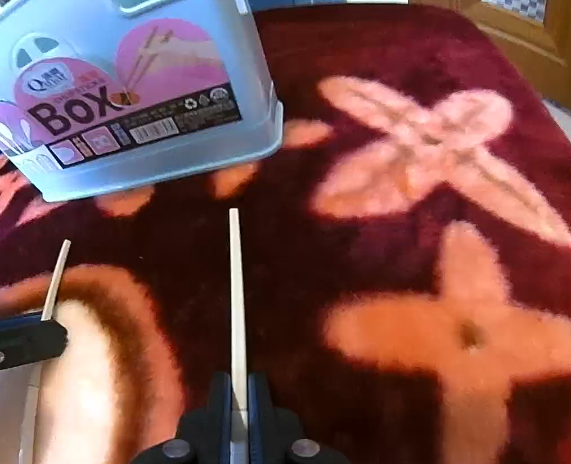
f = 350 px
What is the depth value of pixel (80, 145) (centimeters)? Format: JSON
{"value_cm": 17.6}
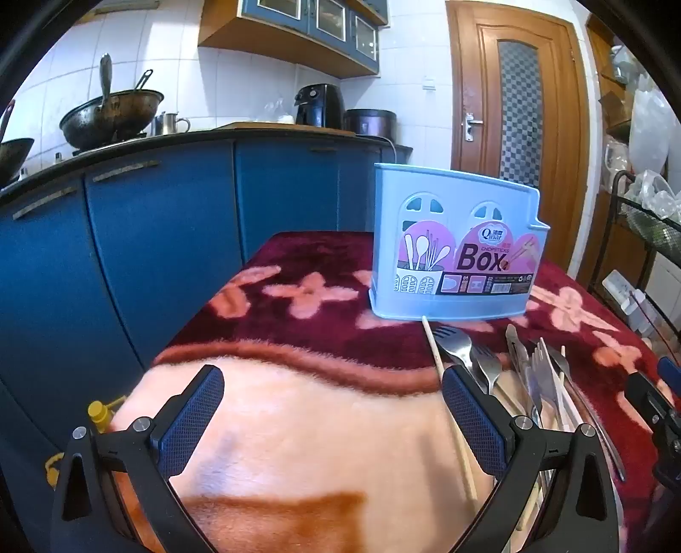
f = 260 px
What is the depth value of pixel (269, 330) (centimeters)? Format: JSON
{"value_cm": 21.9}
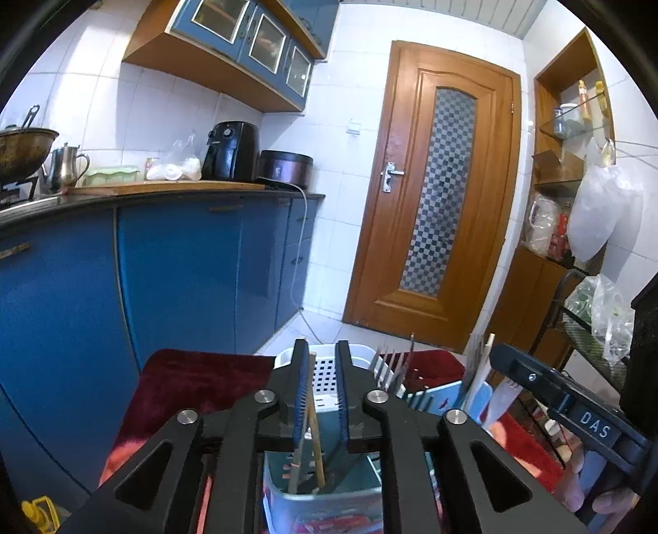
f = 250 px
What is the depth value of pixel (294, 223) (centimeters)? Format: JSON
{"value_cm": 125.6}
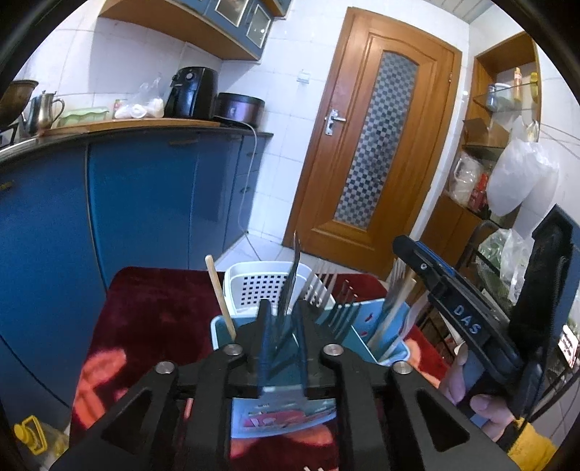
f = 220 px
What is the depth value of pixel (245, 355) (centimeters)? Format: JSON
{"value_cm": 7.9}
